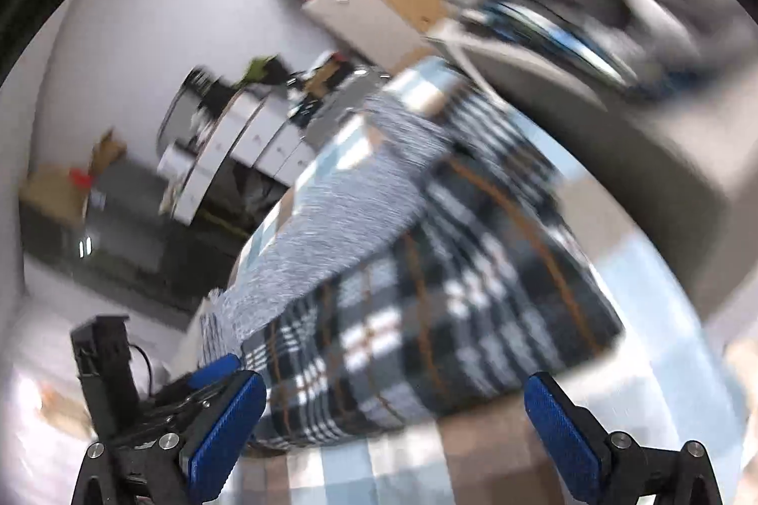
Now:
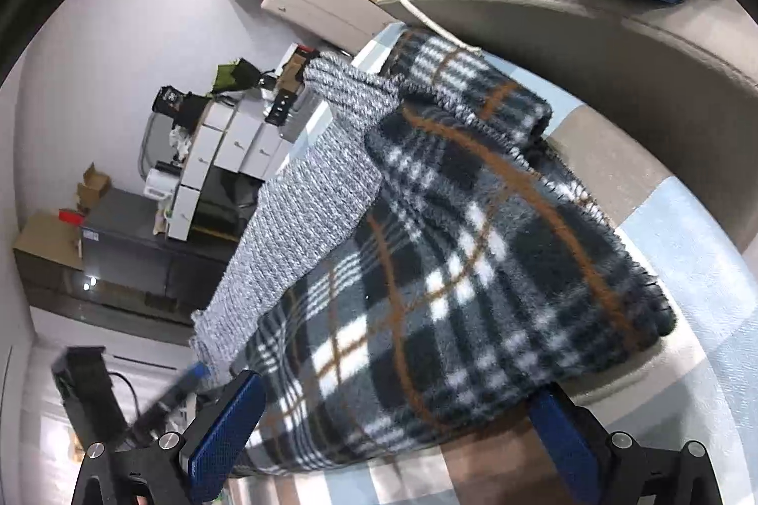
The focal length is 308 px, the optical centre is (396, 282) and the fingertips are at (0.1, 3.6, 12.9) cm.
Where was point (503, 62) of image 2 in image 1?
[526, 122]
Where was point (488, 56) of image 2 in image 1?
[517, 116]
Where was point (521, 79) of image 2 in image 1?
[540, 144]
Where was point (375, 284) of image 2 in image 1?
[407, 285]
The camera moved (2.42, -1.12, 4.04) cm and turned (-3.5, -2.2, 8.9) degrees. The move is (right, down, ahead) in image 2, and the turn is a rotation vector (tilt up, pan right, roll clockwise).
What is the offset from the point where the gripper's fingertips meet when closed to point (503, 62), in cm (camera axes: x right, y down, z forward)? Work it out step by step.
Match in image 1: (526, 122)
Lens distortion: too large to triangulate
Estimated depth ≈ 15.2 cm
Right of the camera ≈ 6.9 cm
Down from the camera ≈ -14.2 cm
Offset = (right, down, depth) - fingertips = (6.9, -14.2, 15.2) - (0.1, 3.6, 12.9) = (6.8, -17.8, 2.3) cm
If I closed now, would that point be between the fingertips? no
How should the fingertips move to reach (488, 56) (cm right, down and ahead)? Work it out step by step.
Match in image 1: (517, 116)
Lens distortion: too large to triangulate
Estimated depth ≈ 16.4 cm
Right of the camera ≈ 6.4 cm
Down from the camera ≈ -15.7 cm
Offset = (right, down, depth) - fingertips = (6.4, -15.7, 16.4) - (0.1, 3.6, 12.9) = (6.3, -19.3, 3.5) cm
If I closed now, would that point be between the fingertips? no
